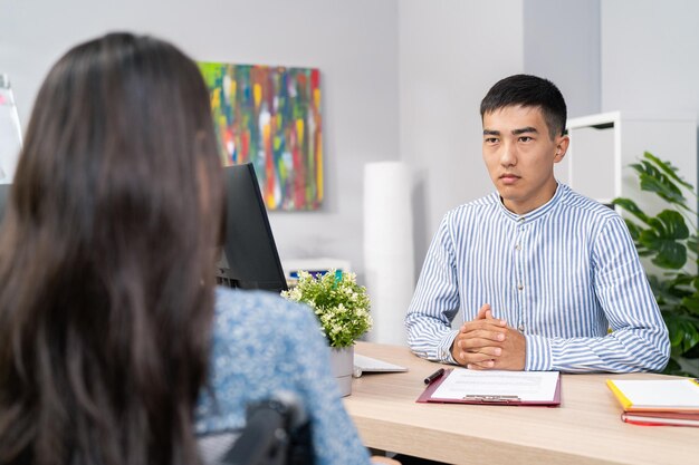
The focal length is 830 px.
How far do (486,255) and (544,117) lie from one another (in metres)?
0.42

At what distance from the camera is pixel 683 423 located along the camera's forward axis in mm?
1438

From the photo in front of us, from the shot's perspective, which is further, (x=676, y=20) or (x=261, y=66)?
(x=261, y=66)

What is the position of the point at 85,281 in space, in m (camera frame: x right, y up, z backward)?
(-0.24, -0.04, -0.76)

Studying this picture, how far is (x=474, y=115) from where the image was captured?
183 inches

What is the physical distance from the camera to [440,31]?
4.96 metres

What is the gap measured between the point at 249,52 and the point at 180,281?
424cm

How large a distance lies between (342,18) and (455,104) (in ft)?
3.02

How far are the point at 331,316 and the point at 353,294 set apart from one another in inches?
2.7

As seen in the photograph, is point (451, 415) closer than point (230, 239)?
Yes

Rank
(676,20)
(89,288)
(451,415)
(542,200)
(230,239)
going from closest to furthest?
(89,288) < (451,415) < (230,239) < (542,200) < (676,20)

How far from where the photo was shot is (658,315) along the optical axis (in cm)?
201

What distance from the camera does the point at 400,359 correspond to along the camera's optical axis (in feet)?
6.98

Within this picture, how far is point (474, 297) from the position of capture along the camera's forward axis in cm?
238

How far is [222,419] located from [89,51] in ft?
1.25

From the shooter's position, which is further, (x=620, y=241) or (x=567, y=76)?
(x=567, y=76)

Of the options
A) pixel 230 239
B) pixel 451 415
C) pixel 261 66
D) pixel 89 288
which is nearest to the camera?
pixel 89 288

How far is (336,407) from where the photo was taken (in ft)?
2.80

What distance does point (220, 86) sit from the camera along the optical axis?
15.5 ft

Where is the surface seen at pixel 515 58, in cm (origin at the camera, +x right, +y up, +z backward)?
(86, 91, -432)

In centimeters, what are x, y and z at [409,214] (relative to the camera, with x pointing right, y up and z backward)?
(35, 10, -480)

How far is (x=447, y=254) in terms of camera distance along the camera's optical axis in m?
2.40

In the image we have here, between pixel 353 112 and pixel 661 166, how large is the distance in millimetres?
2251
